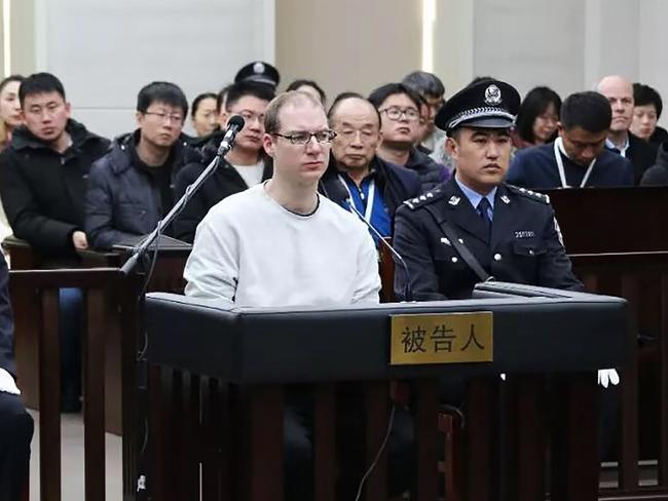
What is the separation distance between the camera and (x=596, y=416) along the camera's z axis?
7421 millimetres

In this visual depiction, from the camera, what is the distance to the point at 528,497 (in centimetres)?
729

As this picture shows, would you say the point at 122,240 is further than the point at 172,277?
Yes

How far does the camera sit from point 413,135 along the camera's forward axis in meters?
13.7

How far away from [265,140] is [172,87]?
5.33m

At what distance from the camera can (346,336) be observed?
22.6 ft

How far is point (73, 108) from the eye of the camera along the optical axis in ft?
62.6

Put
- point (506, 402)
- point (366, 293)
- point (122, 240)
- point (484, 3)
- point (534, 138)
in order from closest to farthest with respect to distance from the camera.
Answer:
point (506, 402)
point (366, 293)
point (122, 240)
point (534, 138)
point (484, 3)

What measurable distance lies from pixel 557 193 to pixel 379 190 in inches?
33.4

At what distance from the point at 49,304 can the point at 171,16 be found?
9.68 meters

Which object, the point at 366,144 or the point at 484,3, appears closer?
the point at 366,144

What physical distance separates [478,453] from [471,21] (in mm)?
13880

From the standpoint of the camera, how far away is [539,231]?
10.2 meters

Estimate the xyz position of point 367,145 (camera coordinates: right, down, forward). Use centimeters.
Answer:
(15, -48, 1215)

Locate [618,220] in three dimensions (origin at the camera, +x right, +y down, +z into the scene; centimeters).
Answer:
(130, -14, 1214)

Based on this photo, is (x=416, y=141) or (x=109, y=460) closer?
(x=109, y=460)

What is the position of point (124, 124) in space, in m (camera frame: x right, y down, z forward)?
(-1.51, -0.91, 19.22)

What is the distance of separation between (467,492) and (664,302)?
3809 mm

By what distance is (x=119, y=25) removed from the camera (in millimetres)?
19307

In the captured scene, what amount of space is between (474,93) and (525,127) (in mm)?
6476

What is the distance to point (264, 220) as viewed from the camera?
8.78 metres

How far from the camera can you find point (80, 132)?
15.1 m

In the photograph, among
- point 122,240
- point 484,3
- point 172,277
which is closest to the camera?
point 172,277
